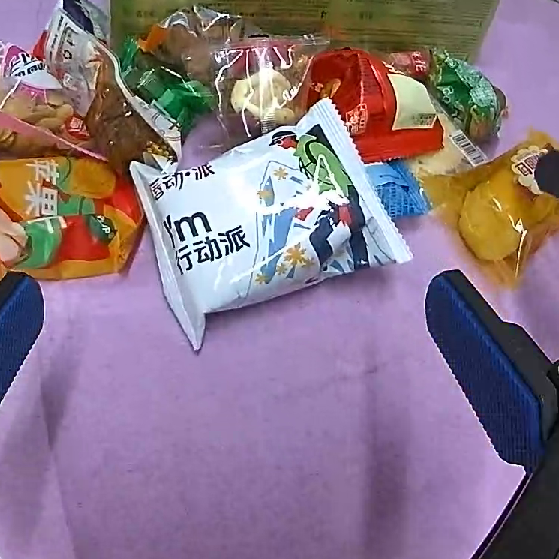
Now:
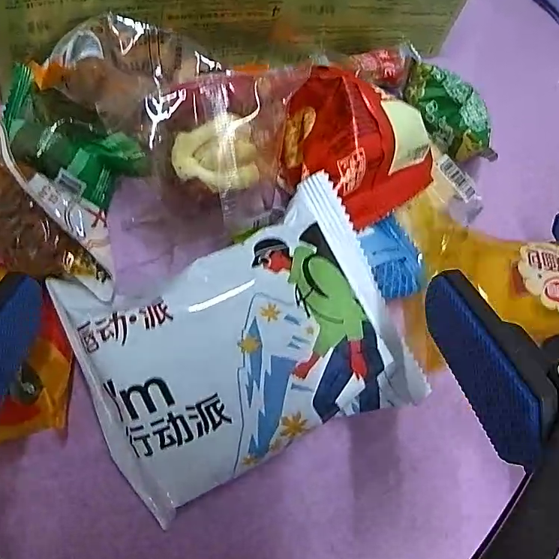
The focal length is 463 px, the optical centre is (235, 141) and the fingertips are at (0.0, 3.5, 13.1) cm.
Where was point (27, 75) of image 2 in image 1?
[134, 45]
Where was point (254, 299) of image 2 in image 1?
[269, 163]
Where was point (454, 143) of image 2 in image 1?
[467, 121]
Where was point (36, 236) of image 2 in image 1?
[129, 132]
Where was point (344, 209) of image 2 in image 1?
[347, 133]
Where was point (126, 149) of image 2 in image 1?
[200, 91]
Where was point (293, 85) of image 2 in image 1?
[318, 52]
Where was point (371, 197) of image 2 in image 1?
[377, 143]
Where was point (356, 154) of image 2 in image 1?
[359, 106]
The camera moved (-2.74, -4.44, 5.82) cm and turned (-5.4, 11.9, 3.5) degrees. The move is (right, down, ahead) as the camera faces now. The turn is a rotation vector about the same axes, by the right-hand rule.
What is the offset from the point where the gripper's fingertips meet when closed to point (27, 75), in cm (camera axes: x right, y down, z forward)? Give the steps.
Match in image 1: (134, 45)
Lens distortion: noticeable, but triangulation still works here
Corrected for the turn = (134, 45) rotated by (5.4, -11.9, -3.5) degrees = (15, 0)
Parallax in y = 0 - 75 = -75 px
Pixels from centre = 0 - 141 = -141 px
Depth = (focal length * move down - pixels from centre * move ahead) / parallax = (463 * (-4.44) - (-141) * 5.82) / (-75) = (-2055.72 - (-820.62)) / (-75) = -1235.1 / (-75) = 16.5 cm
Right of the camera: about -8.1 cm
Down from the camera: about -2.6 cm
Offset = (right, down, depth) - fingertips = (-8.1, -2.6, 16.5) - (0.0, 3.5, 13.1) = (-8.1, -6.1, 3.4) cm
If I closed now, would that point be between the fingertips? no
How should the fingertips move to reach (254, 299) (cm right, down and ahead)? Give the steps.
Match in image 1: (269, 163)
Lens distortion: small
Corrected for the turn = (269, 163) rotated by (5.4, -11.9, -3.5) degrees = (172, 120)
Parallax in y = 120 - 299 = -179 px
Pixels from centre = 120 - 141 = -21 px
Depth = (focal length * move down - pixels from centre * move ahead) / parallax = (463 * (-4.44) - (-21) * 5.82) / (-179) = (-2055.72 - (-122.22)) / (-179) = -1933.5 / (-179) = 10.8 cm
Right of the camera = (x - centre x) * depth / focal length = (254 - 235) * 10.8 / 463 = 0.4 cm
Down from the camera = (y - centre y) * depth / focal length = (299 - 141) * 10.8 / 463 = 3.7 cm
Offset = (right, down, depth) - fingertips = (0.4, 3.7, 10.8) - (0.0, 3.5, 13.1) = (0.4, 0.2, -2.3) cm
If I closed now, would that point be between the fingertips? yes
